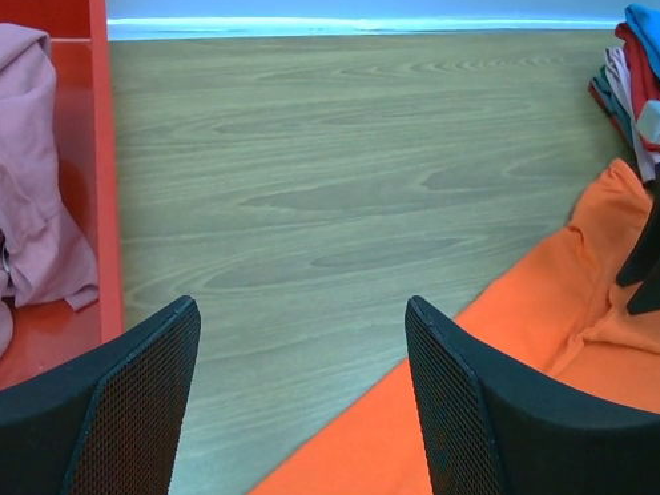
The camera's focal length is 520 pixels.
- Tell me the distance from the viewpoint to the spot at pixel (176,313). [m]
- roughly 0.129m
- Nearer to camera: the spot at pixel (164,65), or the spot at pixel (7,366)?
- the spot at pixel (7,366)
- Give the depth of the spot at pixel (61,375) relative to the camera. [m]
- roughly 0.089m
